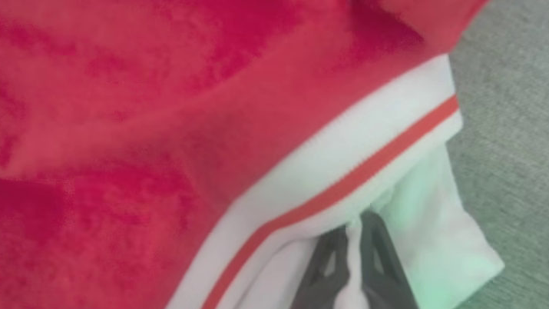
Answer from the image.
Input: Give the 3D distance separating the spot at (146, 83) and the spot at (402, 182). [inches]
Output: 2.5
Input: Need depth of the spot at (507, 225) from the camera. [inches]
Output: 3.9
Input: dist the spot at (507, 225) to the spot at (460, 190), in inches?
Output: 0.7
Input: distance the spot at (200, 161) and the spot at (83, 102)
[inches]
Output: 1.2
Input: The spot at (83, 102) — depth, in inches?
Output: 3.7
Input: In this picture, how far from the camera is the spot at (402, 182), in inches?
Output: 3.5
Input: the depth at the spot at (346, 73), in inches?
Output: 3.2
